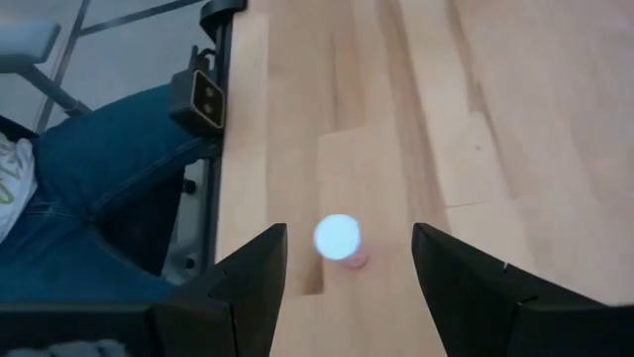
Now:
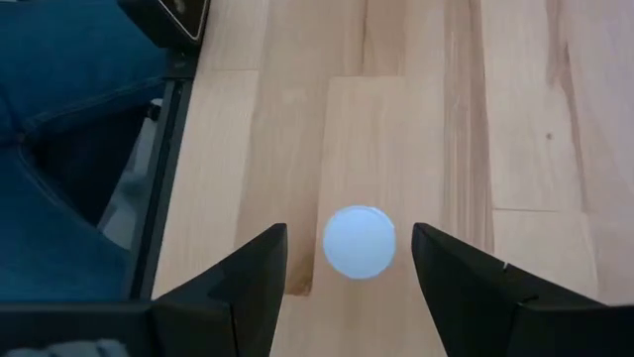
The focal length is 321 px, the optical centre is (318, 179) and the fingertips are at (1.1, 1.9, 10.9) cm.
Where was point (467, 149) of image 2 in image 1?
[420, 167]
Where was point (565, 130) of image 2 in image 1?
[488, 141]
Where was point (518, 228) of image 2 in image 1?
[467, 219]
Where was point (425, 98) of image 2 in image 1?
[385, 137]
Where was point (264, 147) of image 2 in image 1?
[276, 194]
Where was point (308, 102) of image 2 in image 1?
[303, 157]
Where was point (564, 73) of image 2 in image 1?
[481, 103]
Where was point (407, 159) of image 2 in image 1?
[378, 182]
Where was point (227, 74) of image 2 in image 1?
[244, 148]
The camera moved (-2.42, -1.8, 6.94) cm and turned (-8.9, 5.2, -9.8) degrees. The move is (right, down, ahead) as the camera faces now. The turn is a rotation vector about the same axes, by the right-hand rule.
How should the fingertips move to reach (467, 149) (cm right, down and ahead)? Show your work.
In image 1: (420, 167)
Lens distortion: small
Without the rotation = (420, 167) rotated by (8.9, -5.2, 9.8) degrees = (395, 133)
Shift in x = 395 - 467 = -72 px
Pixels from centre = 395 - 318 = 77 px
Depth = (focal length · move right - pixels from centre · move ahead) / shift = (321 · (-2.42) - 77 · 6.94) / (-72) = (-776.82 - 534.38) / (-72) = -1311.2 / (-72) = 18.2 cm
Right of the camera = (x - centre x) · depth / focal length = (467 - 318) · 18.2 / 321 = 8.4 cm
Down from the camera = (y - centre y) · depth / focal length = (149 - 179) · 18.2 / 321 = -1.7 cm
From the fingertips = (right, down, depth) - fingertips = (8.4, -1.7, 18.2) - (1.1, 1.9, 10.9) = (7.3, -3.6, 7.3) cm
Between the fingers? no
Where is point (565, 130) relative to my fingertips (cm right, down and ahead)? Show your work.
In image 1: (488, 141)
Lens distortion: small
Without the rotation = (488, 141) rotated by (8.9, -5.2, 9.8) degrees = (464, 119)
Shift in x = 464 - 565 = -101 px
Pixels from centre = 464 - 318 = 146 px
Depth = (focal length · move right - pixels from centre · move ahead) / shift = (321 · (-2.42) - 146 · 6.94) / (-101) = (-776.82 - 1013.24) / (-101) = -1790.06 / (-101) = 17.7 cm
Right of the camera ≈ 13.8 cm
Down from the camera ≈ -2.8 cm
From the fingertips = (right, down, depth) - fingertips = (13.8, -2.8, 17.7) - (1.1, 1.9, 10.9) = (12.7, -4.7, 6.8) cm
Between the fingers? no
